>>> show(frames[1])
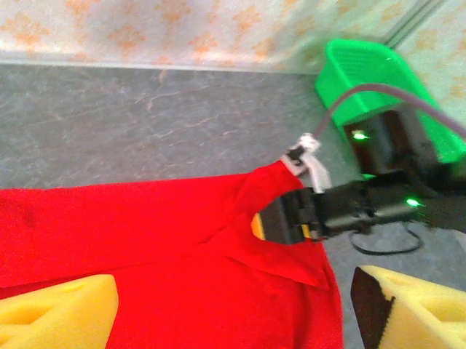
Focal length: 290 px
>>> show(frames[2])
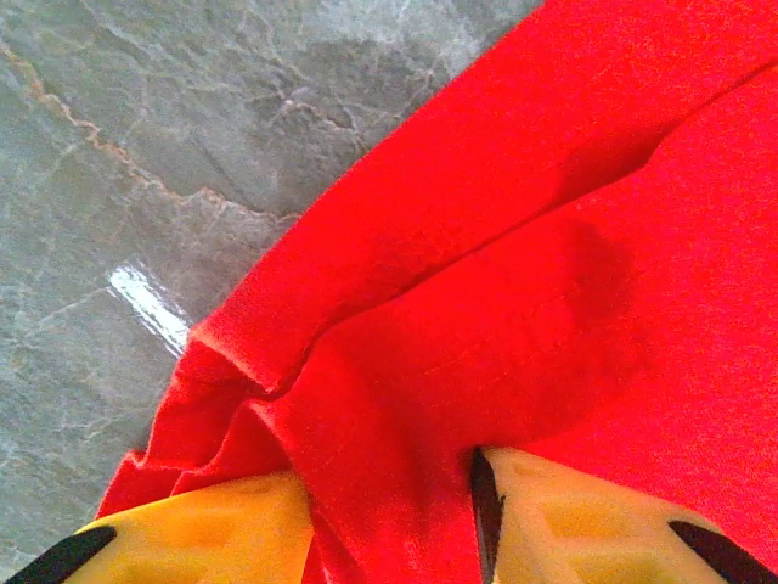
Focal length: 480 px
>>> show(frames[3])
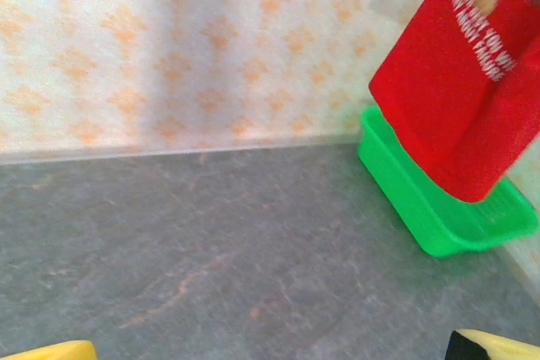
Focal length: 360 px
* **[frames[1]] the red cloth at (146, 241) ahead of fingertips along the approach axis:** 23 cm
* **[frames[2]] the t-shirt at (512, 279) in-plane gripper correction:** 2 cm right, 4 cm up
